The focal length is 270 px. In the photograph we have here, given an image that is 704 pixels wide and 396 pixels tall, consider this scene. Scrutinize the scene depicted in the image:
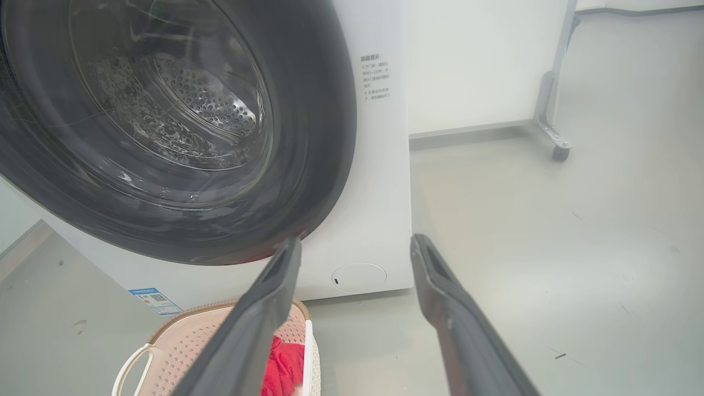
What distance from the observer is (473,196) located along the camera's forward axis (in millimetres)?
788

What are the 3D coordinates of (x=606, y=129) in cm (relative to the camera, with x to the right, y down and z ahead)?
(88.3, -31.3, 90.1)

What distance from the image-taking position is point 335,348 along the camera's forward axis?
0.53 m

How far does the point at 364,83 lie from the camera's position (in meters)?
0.30

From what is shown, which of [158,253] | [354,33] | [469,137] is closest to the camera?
[354,33]

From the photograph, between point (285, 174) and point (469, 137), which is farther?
point (469, 137)

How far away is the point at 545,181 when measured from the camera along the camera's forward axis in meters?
0.78

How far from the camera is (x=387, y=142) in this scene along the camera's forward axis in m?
0.35

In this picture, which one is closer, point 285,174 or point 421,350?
point 285,174

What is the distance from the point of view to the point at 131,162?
0.36m

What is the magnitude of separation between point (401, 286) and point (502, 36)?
791mm

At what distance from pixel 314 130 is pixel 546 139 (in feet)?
3.20

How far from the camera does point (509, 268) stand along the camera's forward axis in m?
0.60

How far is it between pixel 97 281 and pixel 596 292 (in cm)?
127.3

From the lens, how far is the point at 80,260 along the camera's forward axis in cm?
85.0

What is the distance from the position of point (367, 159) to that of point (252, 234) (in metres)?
0.20

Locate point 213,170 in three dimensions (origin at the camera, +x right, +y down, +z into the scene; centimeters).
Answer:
(-21.2, -7.4, 41.0)

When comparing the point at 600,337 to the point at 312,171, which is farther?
the point at 600,337

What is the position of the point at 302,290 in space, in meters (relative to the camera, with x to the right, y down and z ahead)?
(-0.103, 0.147, 0.562)

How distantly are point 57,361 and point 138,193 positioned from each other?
58.8 centimetres

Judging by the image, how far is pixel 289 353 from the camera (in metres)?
0.49

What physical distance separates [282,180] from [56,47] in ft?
0.90

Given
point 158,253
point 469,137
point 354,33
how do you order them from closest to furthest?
1. point 354,33
2. point 158,253
3. point 469,137
